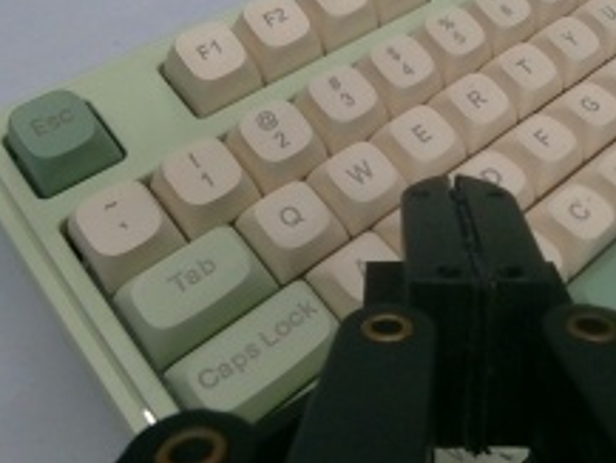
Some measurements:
Q1. How far is the surface at <38, 211> from where the picture was taken, in cm? Reply in plain English.
A1. It's 13.5 centimetres away.

Q2. Work out how far the surface at <89, 52> is from the camera's viewpoint. Report lengths in cm. Reply in plain English.
A2. About 19.9 centimetres.

Q3. Find the distance between the surface at <177, 311> and the camera. Report lengths in cm. Reply in plain English.
A3. I'd estimate 12.1 centimetres.

Q4. Which is farther out, the surface at <407, 44> or the surface at <205, 296>? Reply in plain English.
A4. Looks like the surface at <407, 44>.

Q5. Please tell me the depth of the surface at <183, 117> as seen from the camera. Report lengths in cm. Reply in plain English.
A5. The camera is 14.9 centimetres from the surface at <183, 117>.

Q6. How far is the surface at <183, 117> from the surface at <177, 311>, in cm? Reply in plain English.
A6. Approximately 5.1 centimetres.

Q7. What's the range from the camera to the surface at <69, 191>, in cm? Reply in plain English.
A7. The camera is 13.7 centimetres from the surface at <69, 191>.

